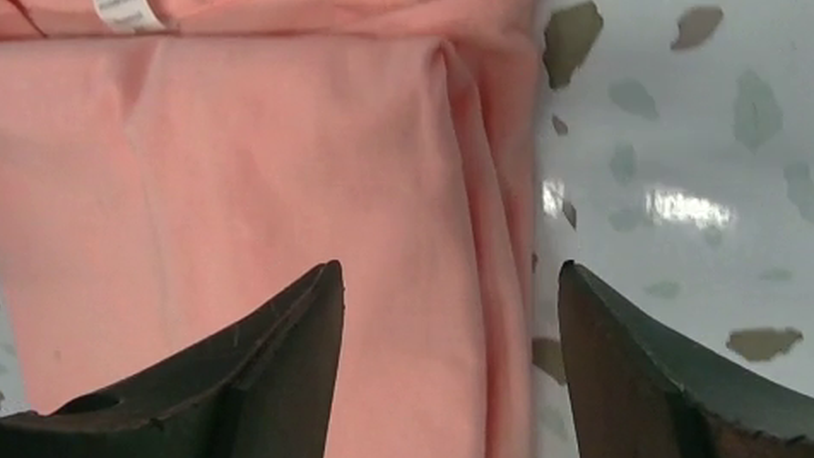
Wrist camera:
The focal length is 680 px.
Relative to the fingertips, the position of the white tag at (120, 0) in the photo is higher.
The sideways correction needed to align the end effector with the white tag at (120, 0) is 11.0cm left.
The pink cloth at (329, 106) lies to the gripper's left.
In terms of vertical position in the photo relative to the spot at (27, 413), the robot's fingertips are further up.
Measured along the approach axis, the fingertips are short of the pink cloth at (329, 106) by 4.6cm.
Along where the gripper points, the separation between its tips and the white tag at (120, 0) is 10.9cm.
